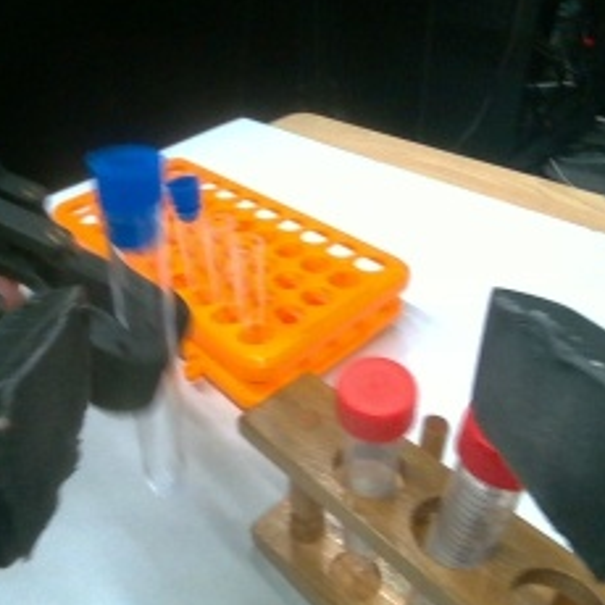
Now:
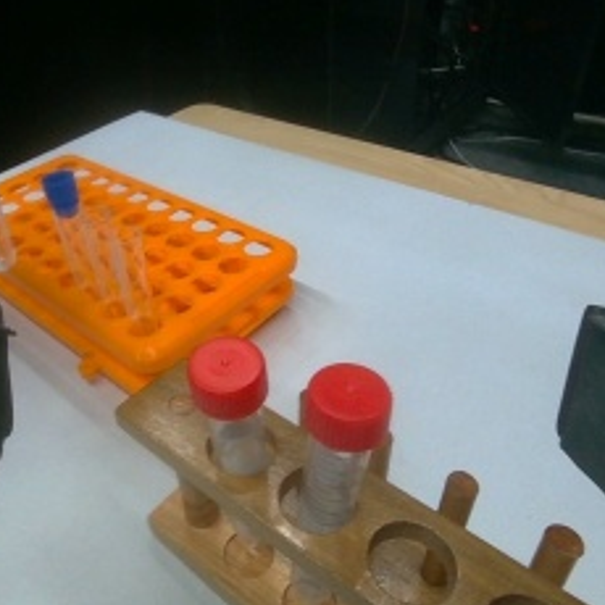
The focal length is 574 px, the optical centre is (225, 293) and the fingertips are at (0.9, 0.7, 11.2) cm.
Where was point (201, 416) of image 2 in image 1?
[329, 434]
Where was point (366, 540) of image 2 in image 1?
[507, 582]
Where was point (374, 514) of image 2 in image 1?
[516, 557]
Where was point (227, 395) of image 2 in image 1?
[374, 419]
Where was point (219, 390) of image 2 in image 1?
[366, 413]
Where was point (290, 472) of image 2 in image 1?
[421, 501]
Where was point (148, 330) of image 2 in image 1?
[258, 338]
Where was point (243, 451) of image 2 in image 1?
[373, 474]
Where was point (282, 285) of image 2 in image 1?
[391, 303]
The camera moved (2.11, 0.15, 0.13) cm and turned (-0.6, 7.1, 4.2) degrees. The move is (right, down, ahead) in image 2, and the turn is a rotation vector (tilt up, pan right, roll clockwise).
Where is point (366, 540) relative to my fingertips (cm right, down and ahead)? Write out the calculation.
Match in image 1: (507, 582)
Lens distortion: small
Without the rotation = (507, 582) rotated by (0.6, -7.1, -4.2) degrees = (441, 542)
Disparity in x = 441 - 366 = 75 px
Pixels from centre = 441 - 225 = 216 px
Depth = (focal length * move right - pixels from centre * move ahead) / disparity = (574 * 2.11 - 216 * 0.13) / 75 = (1211.14 - 28.08) / 75 = 1183.06 / 75 = 15.8 cm
Right of the camera = (x - centre x) * depth / focal length = (366 - 225) * 15.8 / 574 = 3.9 cm
Down from the camera = (y - centre y) * depth / focal length = (540 - 293) * 15.8 / 574 = 6.8 cm
From the fingertips = (right, down, depth) - fingertips = (3.9, 6.8, 15.8) - (0.9, 0.7, 11.2) = (3.0, 6.1, 4.6) cm
Is that point where the fingertips would close? no
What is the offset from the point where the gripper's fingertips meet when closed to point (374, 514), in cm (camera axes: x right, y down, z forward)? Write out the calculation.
Match in image 1: (516, 557)
Lens distortion: small
Without the rotation = (516, 557) rotated by (0.6, -7.1, -4.2) degrees = (447, 518)
Disparity in x = 447 - 374 = 73 px
Pixels from centre = 447 - 225 = 222 px
Depth = (focal length * move right - pixels from centre * move ahead) / disparity = (574 * 2.11 - 222 * 0.13) / 73 = (1211.14 - 28.86) / 73 = 1182.28 / 73 = 16.2 cm
Right of the camera = (x - centre x) * depth / focal length = (374 - 225) * 16.2 / 574 = 4.2 cm
Down from the camera = (y - centre y) * depth / focal length = (514 - 293) * 16.2 / 574 = 6.2 cm
From the fingertips = (right, down, depth) - fingertips = (4.2, 6.2, 16.2) - (0.9, 0.7, 11.2) = (3.3, 5.5, 5.0) cm
Is that point where the fingertips would close? no
